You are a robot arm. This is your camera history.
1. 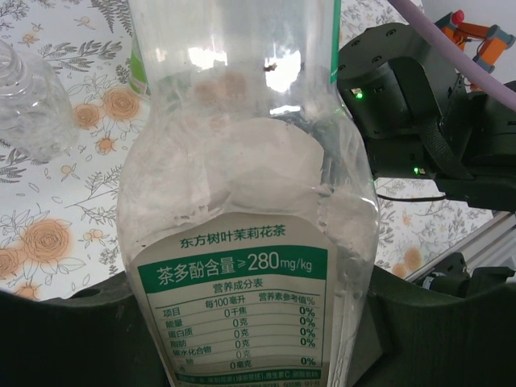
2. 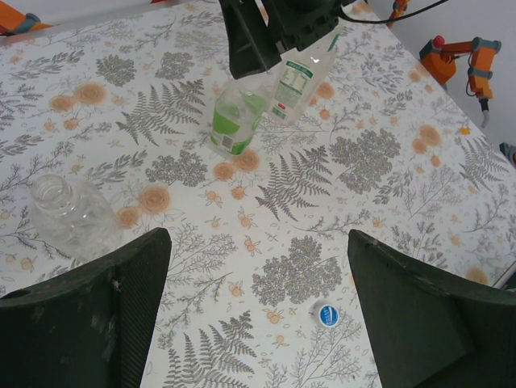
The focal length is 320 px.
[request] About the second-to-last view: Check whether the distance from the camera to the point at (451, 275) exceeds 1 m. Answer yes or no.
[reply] no
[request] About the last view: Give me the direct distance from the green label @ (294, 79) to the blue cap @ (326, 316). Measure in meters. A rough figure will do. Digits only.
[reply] 0.32
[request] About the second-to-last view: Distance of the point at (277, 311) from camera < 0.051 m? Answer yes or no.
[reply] no
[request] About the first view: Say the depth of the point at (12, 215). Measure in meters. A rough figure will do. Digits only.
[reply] 0.32
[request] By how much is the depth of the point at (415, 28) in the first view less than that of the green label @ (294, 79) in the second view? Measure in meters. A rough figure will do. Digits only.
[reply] 0.25
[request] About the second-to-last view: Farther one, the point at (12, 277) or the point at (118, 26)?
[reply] point at (118, 26)
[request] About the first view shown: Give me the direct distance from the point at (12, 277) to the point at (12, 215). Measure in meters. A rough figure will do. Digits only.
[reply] 0.06
